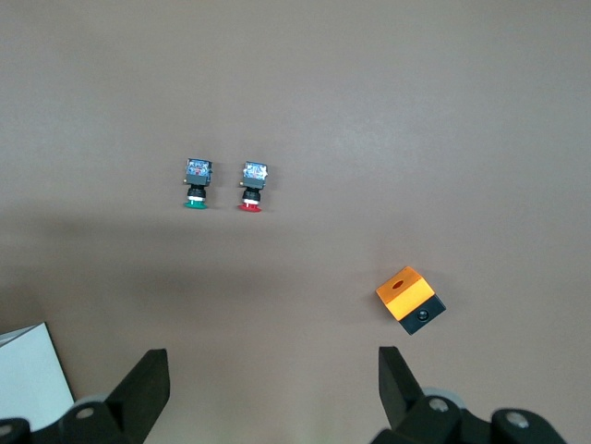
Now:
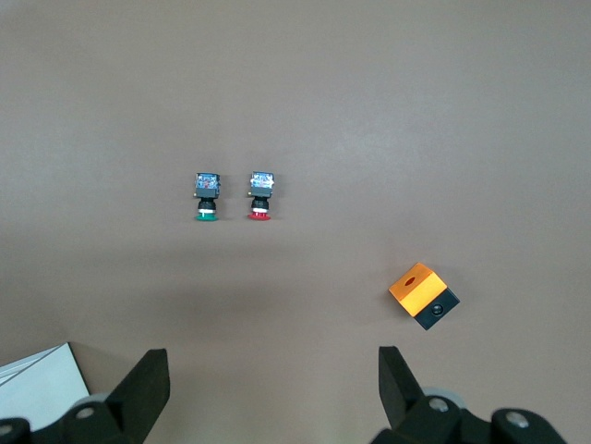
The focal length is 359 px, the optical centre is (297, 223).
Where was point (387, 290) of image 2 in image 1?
[374, 292]
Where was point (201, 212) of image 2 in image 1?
[190, 199]
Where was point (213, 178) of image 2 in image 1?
[205, 165]
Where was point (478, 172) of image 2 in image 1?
[476, 179]
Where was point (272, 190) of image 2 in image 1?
[265, 181]
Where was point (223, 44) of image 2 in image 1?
[225, 26]
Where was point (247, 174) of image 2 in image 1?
[240, 163]
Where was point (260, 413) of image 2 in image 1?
[238, 405]
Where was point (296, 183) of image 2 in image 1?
[290, 176]
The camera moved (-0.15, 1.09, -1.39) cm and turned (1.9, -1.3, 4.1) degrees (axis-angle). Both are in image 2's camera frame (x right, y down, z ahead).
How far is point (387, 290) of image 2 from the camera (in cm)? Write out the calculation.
In image 1: (374, 292)
Lens distortion: small
Corrected for the turn = (374, 292) rotated by (-1.9, 1.3, -4.1) degrees = (388, 299)
Shift in y = 299 − 290 = 9 px, too small to triangulate
Depth ≈ 63.3 cm
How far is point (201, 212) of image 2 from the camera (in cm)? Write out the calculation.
In image 1: (190, 199)
Lens distortion: small
Corrected for the turn = (190, 199) rotated by (-1.9, 1.3, -4.1) degrees = (198, 218)
Shift in y = 218 − 212 = 6 px, too small to triangulate
Depth ≈ 59.4 cm
